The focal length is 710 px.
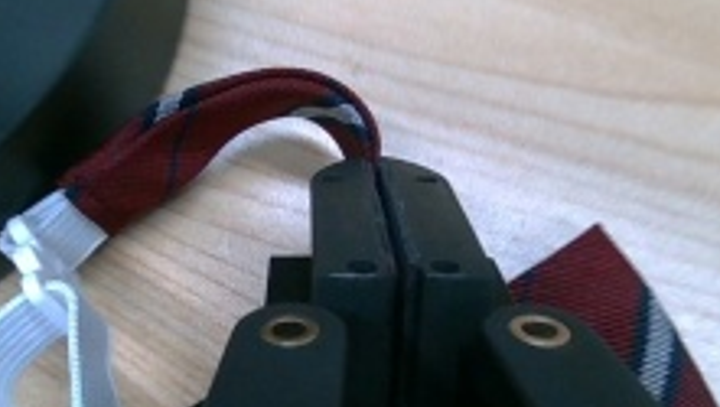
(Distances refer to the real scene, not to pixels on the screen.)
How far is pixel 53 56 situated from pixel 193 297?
0.055 meters

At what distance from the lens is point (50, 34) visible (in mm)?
131

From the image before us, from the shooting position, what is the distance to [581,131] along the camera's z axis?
0.131 meters

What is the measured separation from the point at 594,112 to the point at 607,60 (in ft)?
0.039

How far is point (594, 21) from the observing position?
140 mm

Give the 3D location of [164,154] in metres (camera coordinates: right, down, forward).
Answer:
(-0.032, -0.008, 0.114)

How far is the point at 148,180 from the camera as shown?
11.4cm

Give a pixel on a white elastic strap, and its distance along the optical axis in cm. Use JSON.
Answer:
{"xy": [14, 350], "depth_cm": 8.4}

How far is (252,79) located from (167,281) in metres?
0.036

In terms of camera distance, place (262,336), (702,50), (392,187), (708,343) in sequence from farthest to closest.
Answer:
(702,50), (708,343), (392,187), (262,336)

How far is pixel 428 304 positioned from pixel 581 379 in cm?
1.8

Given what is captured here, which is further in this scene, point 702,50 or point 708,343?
point 702,50

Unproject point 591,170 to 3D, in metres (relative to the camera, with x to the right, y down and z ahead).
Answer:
(0.041, -0.006, 0.128)

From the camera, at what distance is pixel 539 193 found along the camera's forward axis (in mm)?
126

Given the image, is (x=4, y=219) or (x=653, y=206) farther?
(x=653, y=206)

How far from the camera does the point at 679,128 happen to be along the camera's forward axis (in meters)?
0.132

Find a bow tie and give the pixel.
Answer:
(197, 138)

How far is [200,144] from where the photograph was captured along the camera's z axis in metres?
0.117

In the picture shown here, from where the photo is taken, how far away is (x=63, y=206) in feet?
0.345
